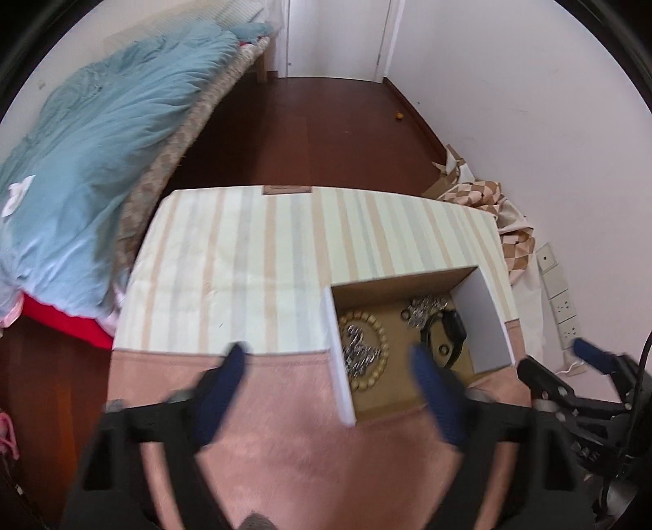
Of the pair the spot at pixel 378,107 and the spot at pixel 472,110, the one farther out is the spot at pixel 378,107.
A string stretched from the spot at pixel 378,107 to the spot at pixel 366,106 would measure 9cm.
The estimated depth of the spot at pixel 362,125 from the camera is 130cm.
Measured from the camera, the spot at pixel 258,370 is 24cm away.
The range from the camera to the spot at pixel 367,352 is 26cm.
The z-distance from the camera to the spot at pixel 153,104 is 33cm.
From where the picture was taken, the spot at pixel 366,106 is about 147cm away.
In the real scene, the spot at pixel 258,370 and the spot at pixel 367,352 are separated by 12cm, point to point.
